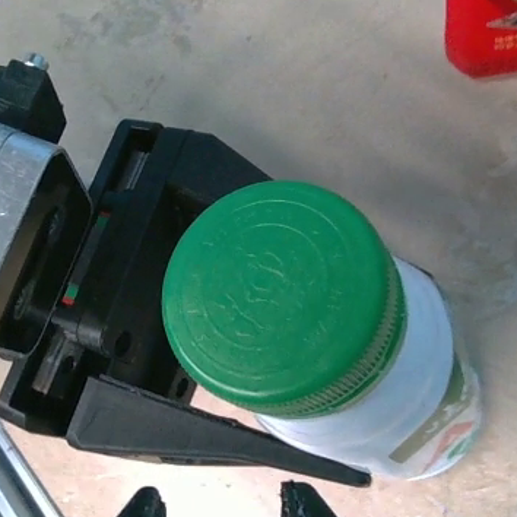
Input: Test: the green cap width greater than 2 cm?
Output: yes
Input: I need the actual distance from the red bottle at pixel <511, 22> to the green cap at pixel <284, 304>, not the on-screen one. [centimetres]
Output: approx. 23.5 cm
Input: For this photo, is the red bottle or the green cap closer to the camera?
Output: the green cap
